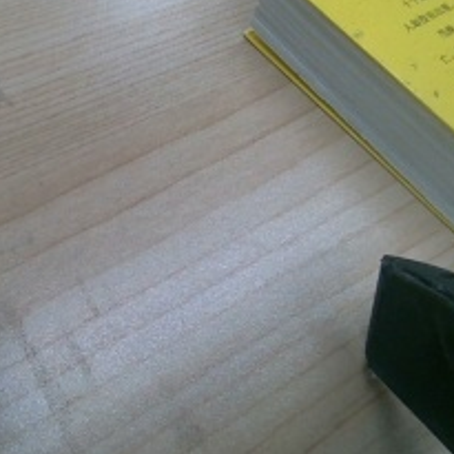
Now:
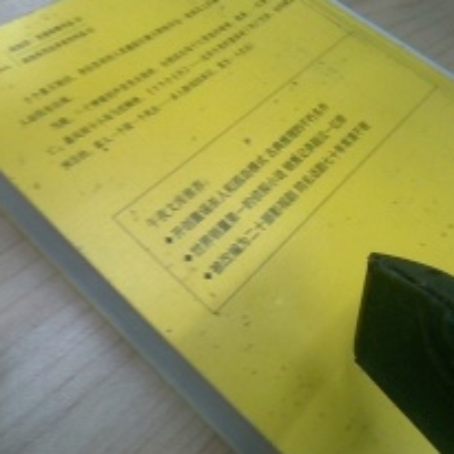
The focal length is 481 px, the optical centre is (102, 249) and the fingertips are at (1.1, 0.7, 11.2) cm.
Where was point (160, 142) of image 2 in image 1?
out of view
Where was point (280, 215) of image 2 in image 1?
out of view
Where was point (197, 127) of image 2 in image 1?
out of view
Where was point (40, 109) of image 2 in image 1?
[423, 15]
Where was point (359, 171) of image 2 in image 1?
out of view
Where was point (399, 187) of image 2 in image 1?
out of view
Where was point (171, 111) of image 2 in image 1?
out of view
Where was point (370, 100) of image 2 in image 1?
out of view
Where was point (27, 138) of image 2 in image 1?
[415, 43]
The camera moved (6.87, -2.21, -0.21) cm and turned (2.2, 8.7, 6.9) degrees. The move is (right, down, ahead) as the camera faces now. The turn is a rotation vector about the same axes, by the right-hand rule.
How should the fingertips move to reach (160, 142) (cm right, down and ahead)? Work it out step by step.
Match in image 1: out of view, so can't triangulate
Depth: about 13.1 cm
Right of the camera = (x - centre x) * depth / focal length = (160 - 102) * 13.1 / 481 = 1.6 cm
Down from the camera = (y - centre y) * depth / focal length = (142 - 249) * 13.1 / 481 = -2.9 cm
Offset = (right, down, depth) - fingertips = (1.6, -2.9, 13.1) - (1.1, 0.7, 11.2) = (0.5, -3.6, 1.9) cm
If I closed now, would that point be between the fingertips? no
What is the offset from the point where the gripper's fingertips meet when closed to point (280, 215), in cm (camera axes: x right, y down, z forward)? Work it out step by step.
Match in image 1: out of view, so can't triangulate
Depth: about 12.5 cm
Right of the camera = (x - centre x) * depth / focal length = (280 - 102) * 12.5 / 481 = 4.6 cm
Down from the camera = (y - centre y) * depth / focal length = (215 - 249) * 12.5 / 481 = -0.9 cm
Offset = (right, down, depth) - fingertips = (4.6, -0.9, 12.5) - (1.1, 0.7, 11.2) = (3.5, -1.6, 1.3) cm
If I closed now, would that point be between the fingertips? no
